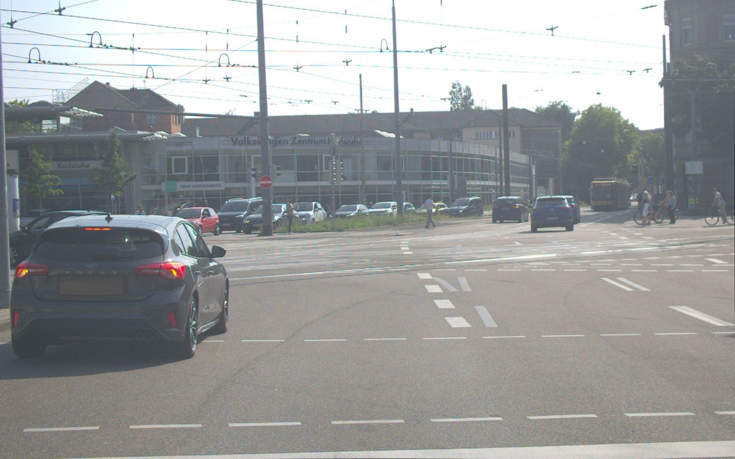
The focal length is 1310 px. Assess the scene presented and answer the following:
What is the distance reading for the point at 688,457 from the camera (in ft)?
26.2

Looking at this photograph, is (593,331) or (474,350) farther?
(593,331)

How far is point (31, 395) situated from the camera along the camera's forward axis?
414 inches

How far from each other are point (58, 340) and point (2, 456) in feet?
13.6

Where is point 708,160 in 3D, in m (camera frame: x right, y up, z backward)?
(20.63, 3.86, -78.85)

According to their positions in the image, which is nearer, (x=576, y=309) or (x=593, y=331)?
(x=593, y=331)

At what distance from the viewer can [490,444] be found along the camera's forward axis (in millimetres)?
8361

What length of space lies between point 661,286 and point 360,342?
9883 mm

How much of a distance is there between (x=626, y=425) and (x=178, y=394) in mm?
3683

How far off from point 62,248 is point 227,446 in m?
4.36

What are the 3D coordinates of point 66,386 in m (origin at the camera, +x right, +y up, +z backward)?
(-2.54, -1.37, -11.17)

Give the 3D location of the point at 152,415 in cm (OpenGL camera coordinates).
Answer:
(-157, -139, -965)

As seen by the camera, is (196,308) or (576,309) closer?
(196,308)

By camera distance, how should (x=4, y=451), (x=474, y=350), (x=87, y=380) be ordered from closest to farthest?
(x=4, y=451) → (x=87, y=380) → (x=474, y=350)

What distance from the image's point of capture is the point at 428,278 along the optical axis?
25.1 metres

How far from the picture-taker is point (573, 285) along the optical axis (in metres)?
23.7

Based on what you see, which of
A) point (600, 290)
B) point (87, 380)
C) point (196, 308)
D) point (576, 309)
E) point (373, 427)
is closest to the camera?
point (373, 427)

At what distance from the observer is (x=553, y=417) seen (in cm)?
947

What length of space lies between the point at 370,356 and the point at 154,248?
2.61m

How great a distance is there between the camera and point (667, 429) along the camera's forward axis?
29.4ft

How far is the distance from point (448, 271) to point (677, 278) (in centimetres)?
470

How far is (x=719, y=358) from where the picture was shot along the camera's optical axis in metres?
13.2

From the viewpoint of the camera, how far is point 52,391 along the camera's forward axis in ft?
35.7
